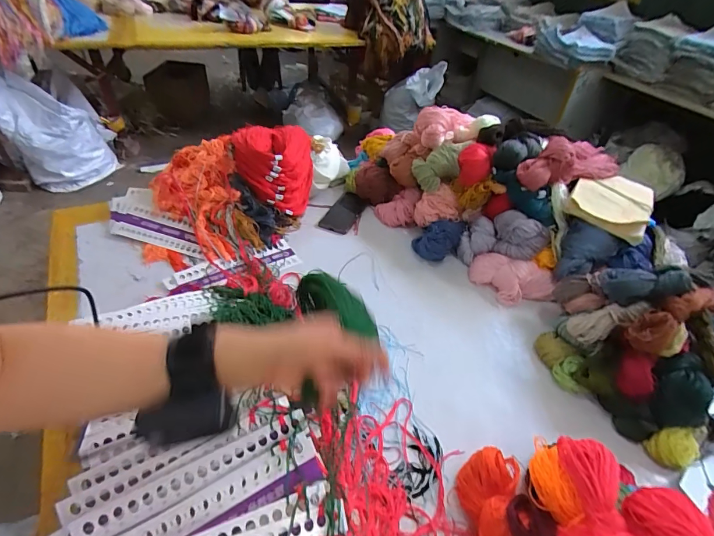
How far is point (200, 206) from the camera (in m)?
0.81
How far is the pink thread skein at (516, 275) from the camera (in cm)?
80.7
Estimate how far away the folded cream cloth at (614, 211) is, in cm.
80.5
